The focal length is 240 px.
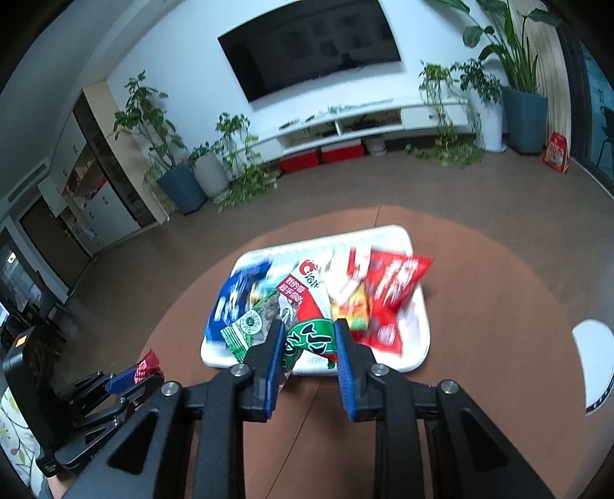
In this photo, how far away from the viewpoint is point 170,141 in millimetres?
1733

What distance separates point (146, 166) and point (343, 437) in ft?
9.52

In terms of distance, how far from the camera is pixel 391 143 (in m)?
1.62

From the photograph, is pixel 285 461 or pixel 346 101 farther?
pixel 346 101

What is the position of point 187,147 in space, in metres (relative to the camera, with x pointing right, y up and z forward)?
(-1.173, 1.161, 1.849)

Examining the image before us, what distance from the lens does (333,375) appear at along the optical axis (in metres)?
0.22

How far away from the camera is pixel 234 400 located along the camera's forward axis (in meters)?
0.06

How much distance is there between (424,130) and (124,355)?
2.67 meters

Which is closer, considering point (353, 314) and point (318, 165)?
point (353, 314)

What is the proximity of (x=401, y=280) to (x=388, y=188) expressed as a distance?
1.23 m

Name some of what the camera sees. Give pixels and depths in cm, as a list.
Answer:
- shiny green-and-red pouch (292,307): 13.1 cm
- red packet (395,284): 20.9 cm
- white tray (420,334): 19.2 cm

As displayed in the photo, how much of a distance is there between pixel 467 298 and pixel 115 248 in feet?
13.31

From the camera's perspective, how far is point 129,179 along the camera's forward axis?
190.4 centimetres

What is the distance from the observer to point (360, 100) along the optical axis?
4.852 feet

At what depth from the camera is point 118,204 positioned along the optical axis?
7.218ft

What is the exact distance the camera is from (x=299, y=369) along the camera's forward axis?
20.7 centimetres

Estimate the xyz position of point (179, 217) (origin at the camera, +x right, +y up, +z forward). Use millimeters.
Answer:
(-1415, 541, 2264)

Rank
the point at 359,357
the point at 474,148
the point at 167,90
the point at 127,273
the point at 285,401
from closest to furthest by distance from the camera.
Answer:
the point at 359,357 < the point at 285,401 < the point at 474,148 < the point at 167,90 < the point at 127,273
